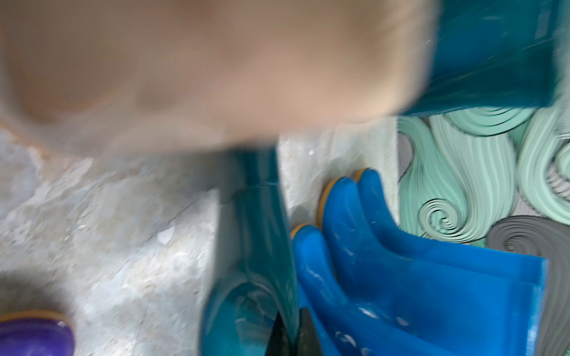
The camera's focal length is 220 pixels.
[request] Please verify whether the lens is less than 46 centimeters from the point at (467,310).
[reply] yep
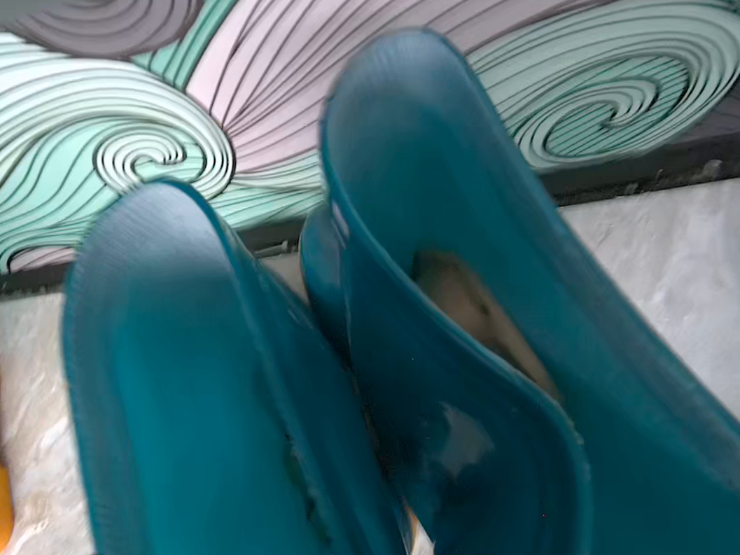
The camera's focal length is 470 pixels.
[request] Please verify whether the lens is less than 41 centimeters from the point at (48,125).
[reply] yep
